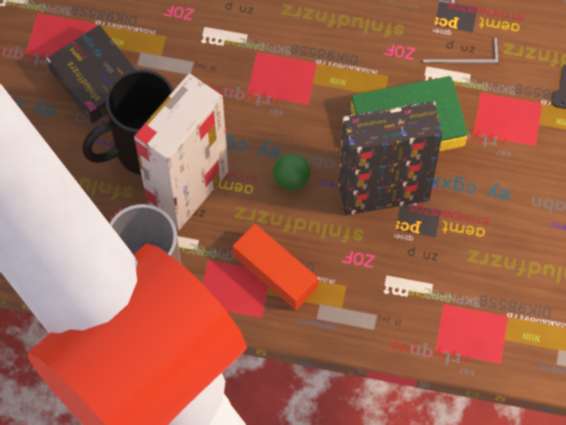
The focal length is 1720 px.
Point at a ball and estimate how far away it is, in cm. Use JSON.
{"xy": [292, 171], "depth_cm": 180.0}
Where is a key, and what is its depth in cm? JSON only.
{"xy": [561, 93], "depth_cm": 187.3}
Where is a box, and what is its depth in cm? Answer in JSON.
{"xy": [183, 150], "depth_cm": 167.1}
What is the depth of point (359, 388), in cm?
269.5
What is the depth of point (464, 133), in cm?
182.4
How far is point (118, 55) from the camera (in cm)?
186.3
